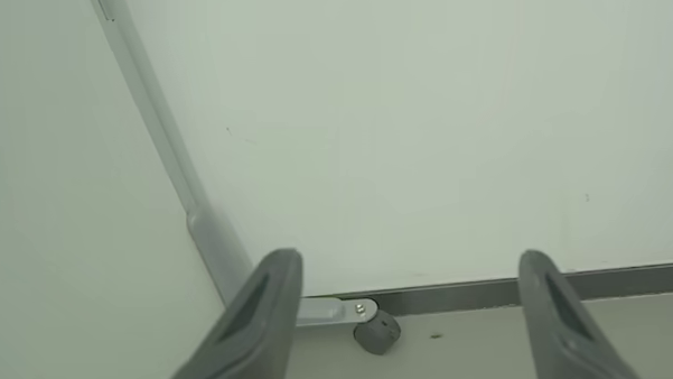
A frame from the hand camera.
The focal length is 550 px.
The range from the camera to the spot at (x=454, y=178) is 66.1 centimetres.
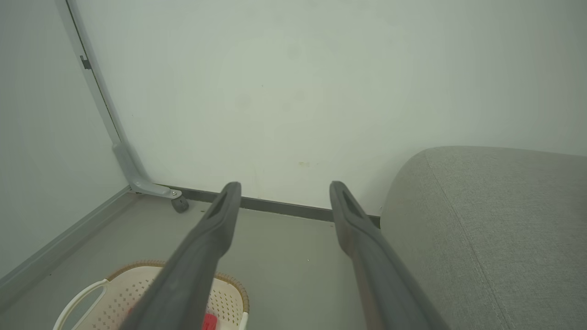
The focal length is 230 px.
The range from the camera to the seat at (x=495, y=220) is 25.8 centimetres.
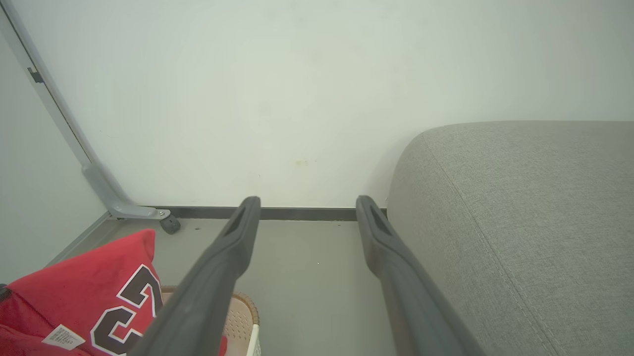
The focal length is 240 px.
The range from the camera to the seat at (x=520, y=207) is 25.1 centimetres.
